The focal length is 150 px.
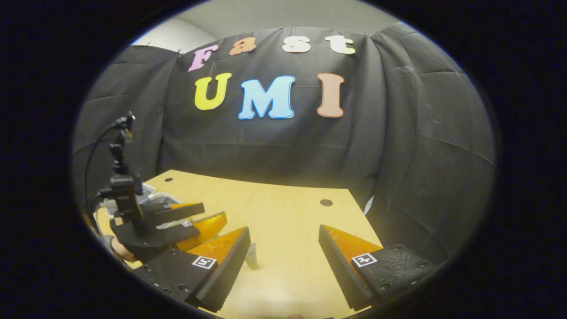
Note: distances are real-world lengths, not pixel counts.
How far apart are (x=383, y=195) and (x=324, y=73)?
843 millimetres

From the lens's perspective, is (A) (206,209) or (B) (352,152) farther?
(B) (352,152)

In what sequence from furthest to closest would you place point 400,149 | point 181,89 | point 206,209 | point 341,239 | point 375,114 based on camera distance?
point 181,89 > point 375,114 > point 400,149 > point 206,209 > point 341,239

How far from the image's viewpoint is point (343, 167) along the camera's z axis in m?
0.75

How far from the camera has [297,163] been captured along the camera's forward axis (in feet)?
2.57

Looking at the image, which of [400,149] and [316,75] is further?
[316,75]

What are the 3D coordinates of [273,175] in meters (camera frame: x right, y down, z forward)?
(-0.068, 0.078, 0.816)

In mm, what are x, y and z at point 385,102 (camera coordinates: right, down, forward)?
(571, -393, 576)

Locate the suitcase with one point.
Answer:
(152,197)

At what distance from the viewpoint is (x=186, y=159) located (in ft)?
2.90

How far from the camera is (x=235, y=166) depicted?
83.7cm

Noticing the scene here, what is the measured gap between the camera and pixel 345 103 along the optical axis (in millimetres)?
662

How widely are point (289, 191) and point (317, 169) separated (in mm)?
238

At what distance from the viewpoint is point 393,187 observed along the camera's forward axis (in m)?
0.55

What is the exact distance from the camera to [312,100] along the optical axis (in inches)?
26.99

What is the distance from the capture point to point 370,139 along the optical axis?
66.4 cm

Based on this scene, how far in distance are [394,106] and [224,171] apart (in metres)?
1.10

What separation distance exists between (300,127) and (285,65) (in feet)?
1.48
